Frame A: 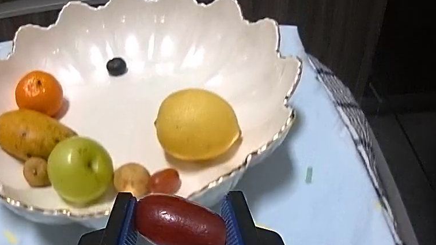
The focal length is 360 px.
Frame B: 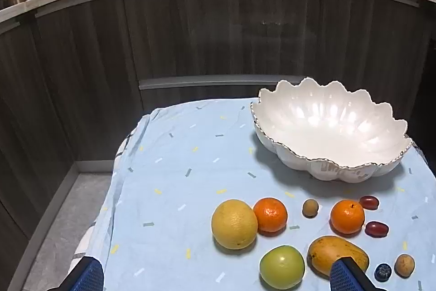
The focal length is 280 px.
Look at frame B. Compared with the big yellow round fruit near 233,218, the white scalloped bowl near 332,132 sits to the right in the photo.
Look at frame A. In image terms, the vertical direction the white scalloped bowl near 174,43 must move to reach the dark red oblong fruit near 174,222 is down.
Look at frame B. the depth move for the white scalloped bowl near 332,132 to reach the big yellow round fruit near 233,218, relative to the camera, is closer
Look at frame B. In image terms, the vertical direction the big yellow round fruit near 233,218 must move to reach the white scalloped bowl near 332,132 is up.
